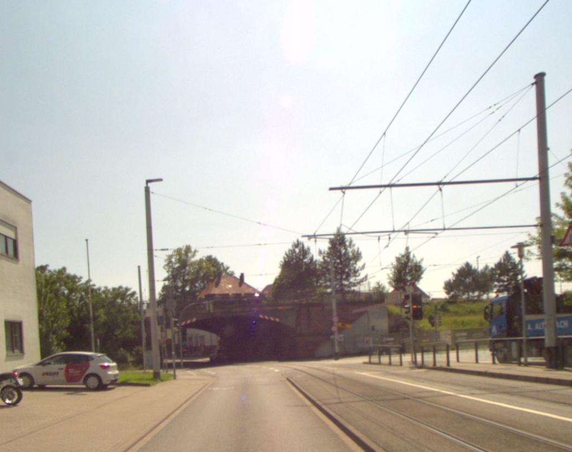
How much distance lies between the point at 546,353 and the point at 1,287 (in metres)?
20.7

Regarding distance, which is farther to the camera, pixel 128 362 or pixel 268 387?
pixel 128 362

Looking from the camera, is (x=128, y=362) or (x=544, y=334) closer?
(x=544, y=334)

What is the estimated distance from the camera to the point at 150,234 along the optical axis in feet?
79.8

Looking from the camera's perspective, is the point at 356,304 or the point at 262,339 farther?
the point at 262,339

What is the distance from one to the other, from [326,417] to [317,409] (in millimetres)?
1401

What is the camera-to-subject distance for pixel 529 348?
61.0 feet

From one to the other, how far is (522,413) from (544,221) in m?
10.3

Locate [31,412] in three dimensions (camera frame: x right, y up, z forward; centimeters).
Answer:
(-684, -490, 1224)

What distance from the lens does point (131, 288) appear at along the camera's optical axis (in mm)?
46087

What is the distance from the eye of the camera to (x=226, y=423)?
1036 cm

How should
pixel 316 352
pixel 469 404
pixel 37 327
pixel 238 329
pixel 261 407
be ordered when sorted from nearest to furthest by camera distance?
pixel 469 404 < pixel 261 407 < pixel 37 327 < pixel 316 352 < pixel 238 329

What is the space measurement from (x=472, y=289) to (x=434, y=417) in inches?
3044

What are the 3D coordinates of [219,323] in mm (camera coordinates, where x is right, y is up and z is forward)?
(-8815, -12667, 63858)

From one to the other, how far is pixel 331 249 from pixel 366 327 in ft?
37.4

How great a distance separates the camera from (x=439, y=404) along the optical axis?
10698 mm

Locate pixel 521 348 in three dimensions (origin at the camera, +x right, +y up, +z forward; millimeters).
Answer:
(8753, -4626, 18819)

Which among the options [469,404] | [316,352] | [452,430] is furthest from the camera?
[316,352]

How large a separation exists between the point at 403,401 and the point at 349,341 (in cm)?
4082

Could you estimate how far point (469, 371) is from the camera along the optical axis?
17.7m

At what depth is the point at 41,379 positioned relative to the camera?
1746 centimetres

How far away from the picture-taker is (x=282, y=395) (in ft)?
51.9

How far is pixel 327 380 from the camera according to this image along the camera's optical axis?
749 inches
